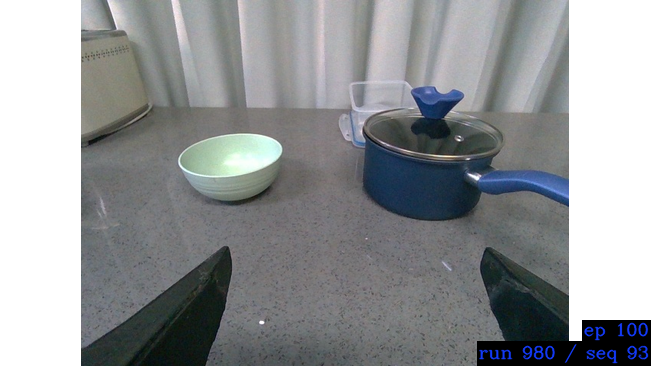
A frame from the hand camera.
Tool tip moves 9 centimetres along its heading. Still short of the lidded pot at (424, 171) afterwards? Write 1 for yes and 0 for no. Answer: 1
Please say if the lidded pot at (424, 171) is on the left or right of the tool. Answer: Right
